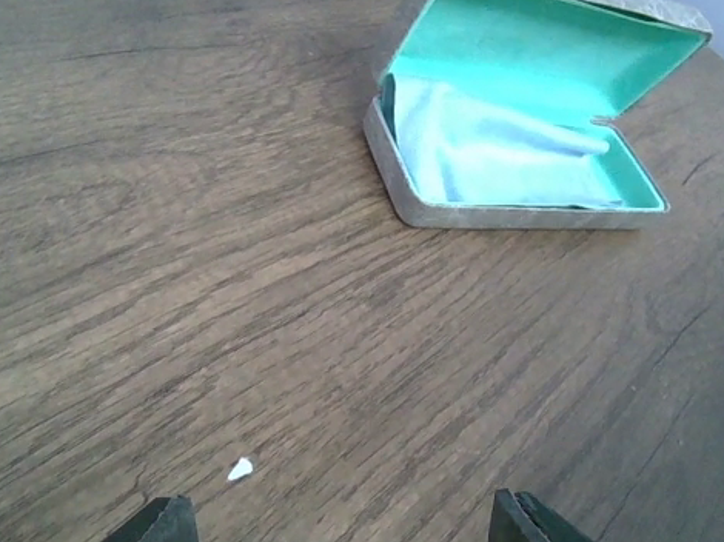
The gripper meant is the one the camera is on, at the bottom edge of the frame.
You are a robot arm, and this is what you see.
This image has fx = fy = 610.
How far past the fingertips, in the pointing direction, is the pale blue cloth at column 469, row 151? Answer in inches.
8.6 inches in the pointing direction.
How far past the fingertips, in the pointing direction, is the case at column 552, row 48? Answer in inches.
9.3 inches in the pointing direction.
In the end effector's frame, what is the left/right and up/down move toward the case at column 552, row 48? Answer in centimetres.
Shift 9.9 centimetres to the right and 6.5 centimetres up.
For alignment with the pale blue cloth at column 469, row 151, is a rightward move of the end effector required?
Yes.
